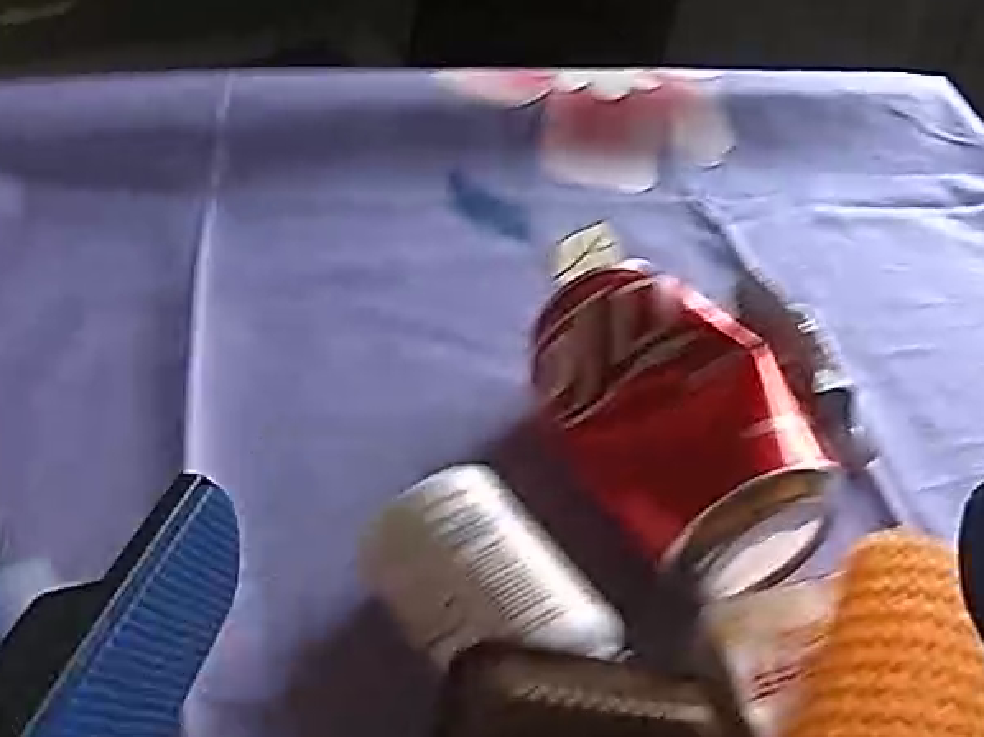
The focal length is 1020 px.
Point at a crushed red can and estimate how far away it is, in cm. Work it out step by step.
Position in the image: (672, 412)
Endpoints: (597, 501), (767, 346)
Apparent size = √((767 − 597)² + (501 − 346)²) = 230 px
Real size ≈ 7.1 cm
Distance from the camera = focal length × real size ÷ apparent size = 1020 × 7.1 ÷ 230 = 31.5 cm
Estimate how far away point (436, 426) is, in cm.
34.5
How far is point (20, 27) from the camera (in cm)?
157.3
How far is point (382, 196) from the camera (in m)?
0.449
